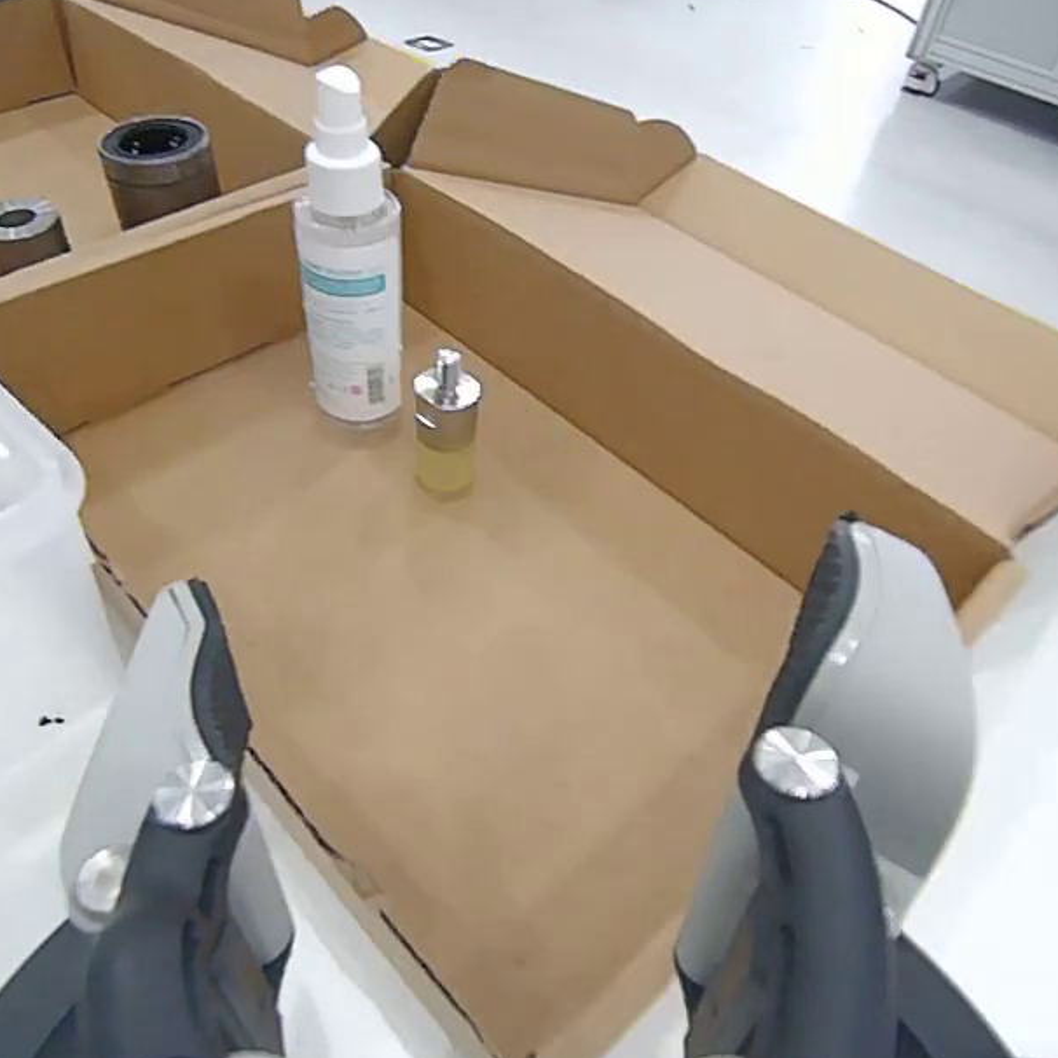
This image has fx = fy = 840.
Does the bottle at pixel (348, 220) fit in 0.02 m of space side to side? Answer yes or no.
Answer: no
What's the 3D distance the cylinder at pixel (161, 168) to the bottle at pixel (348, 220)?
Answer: 0.139 m
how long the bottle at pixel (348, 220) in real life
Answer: 0.139 m
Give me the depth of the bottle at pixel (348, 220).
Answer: 0.302 m
